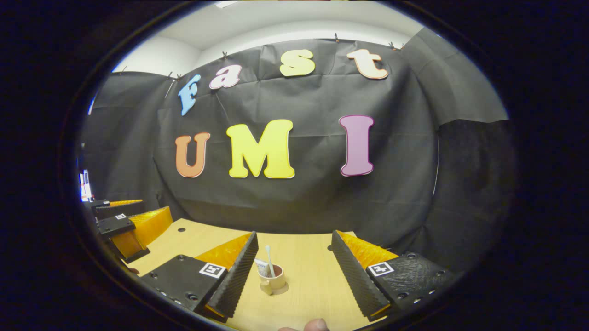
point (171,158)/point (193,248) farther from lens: Point (171,158).
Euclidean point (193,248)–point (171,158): 25.9 inches.
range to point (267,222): 28.9 inches.
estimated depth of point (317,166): 26.1 inches.
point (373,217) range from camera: 25.9 inches.
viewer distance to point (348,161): 24.8 inches.
